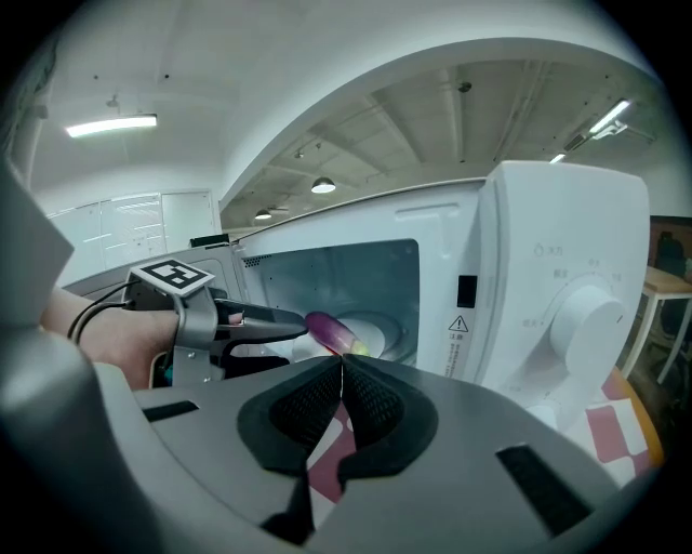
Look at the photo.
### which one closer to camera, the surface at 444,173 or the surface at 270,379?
The surface at 270,379, by the look of it.

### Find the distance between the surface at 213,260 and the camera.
Around 226 mm.

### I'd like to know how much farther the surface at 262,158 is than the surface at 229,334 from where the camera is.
Estimated 1480 mm.

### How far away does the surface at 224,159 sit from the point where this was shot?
Close to 2197 mm.

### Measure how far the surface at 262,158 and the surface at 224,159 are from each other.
The distance is about 1468 mm.

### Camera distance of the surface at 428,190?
Approximately 89 mm.

